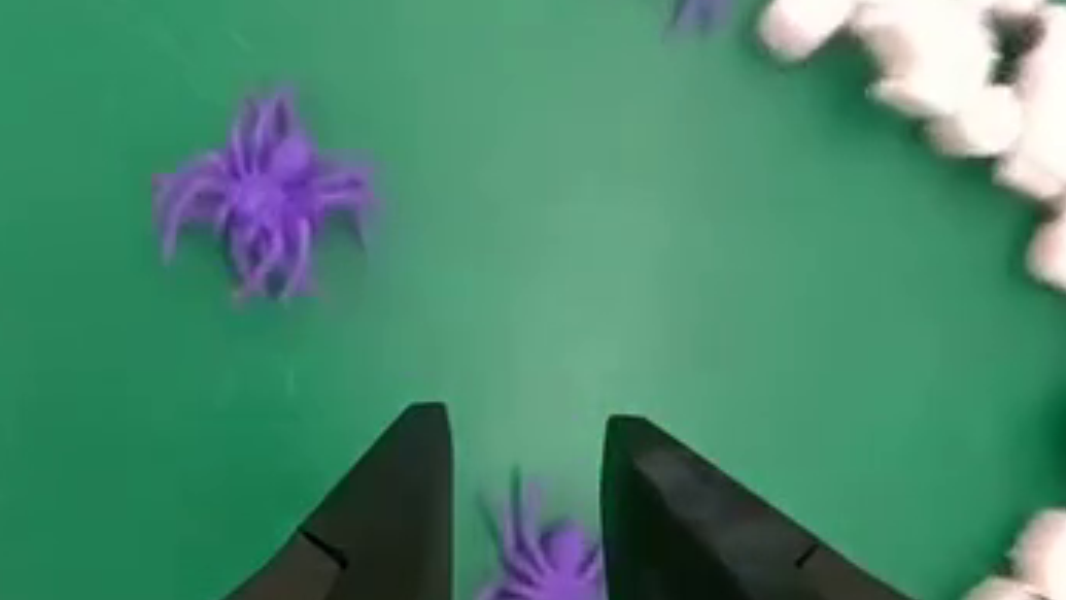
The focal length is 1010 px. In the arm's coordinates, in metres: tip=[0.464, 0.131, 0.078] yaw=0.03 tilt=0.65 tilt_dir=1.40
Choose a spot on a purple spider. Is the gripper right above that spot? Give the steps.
Purple spider: pixel (539, 586)
Spot straight below the gripper: (449, 491)
Gap right in the image ≈ 0.014 m
Gap up in the image ≈ -0.013 m
Image right, in the arm's axes = (cos(yaw), sin(yaw)) = (cos(0.03), sin(0.03)) = (1.000, 0.030)
Image up, in the arm's axes = (-sin(yaw), cos(yaw)) = (-0.030, 1.000)
Move = gap right × image right + gap up × image up = 0.014 × (1.000, 0.030) + (-0.013) × (-0.030, 1.000) = (0.014, -0.013) m
Goal = tip + move = (0.464, 0.131) + (0.014, -0.013) = (0.478, 0.118) m
Distance to move = √(0.014² + (-0.013)²) = 0.019 m
Lined up (within 0.02 m)? 0.019 < 0.02, so yes
